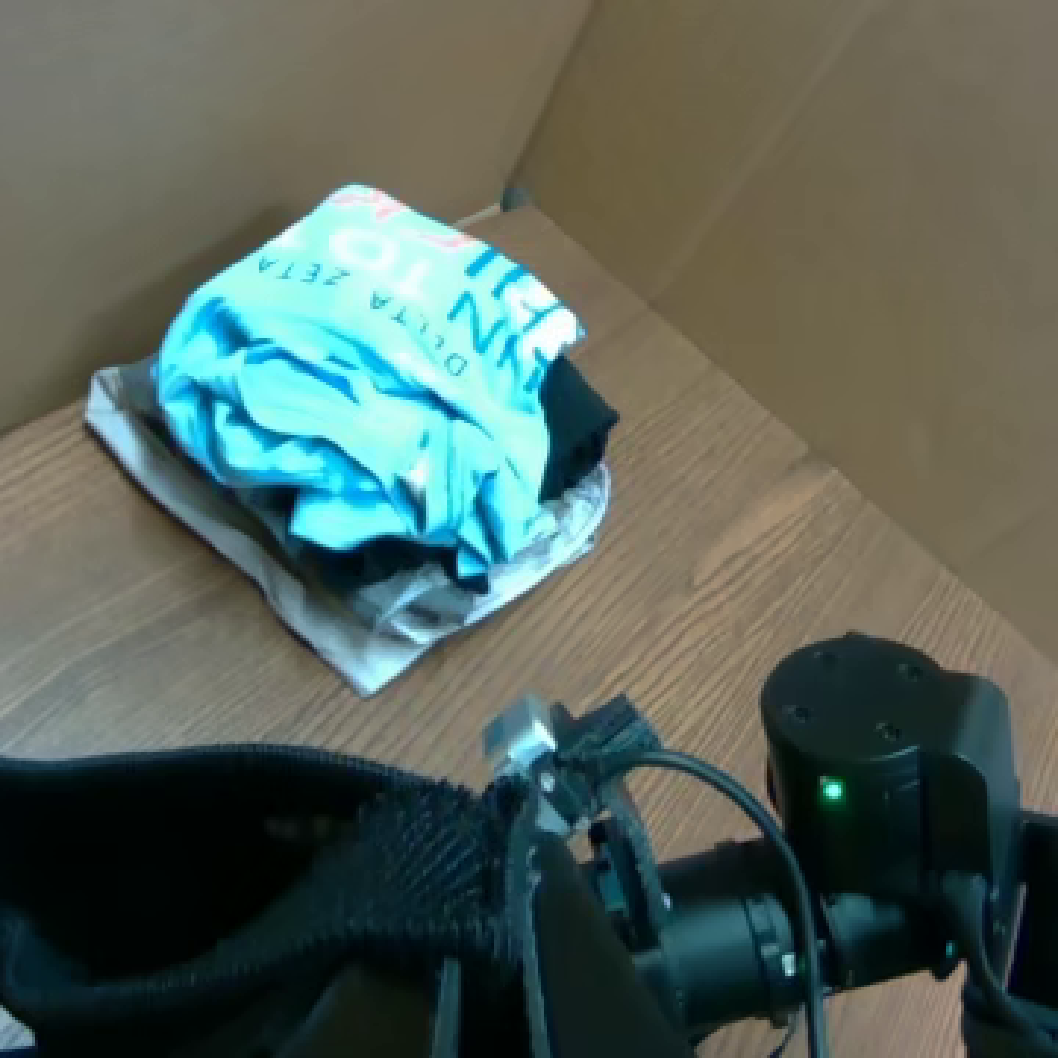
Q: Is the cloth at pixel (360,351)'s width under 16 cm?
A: Nope
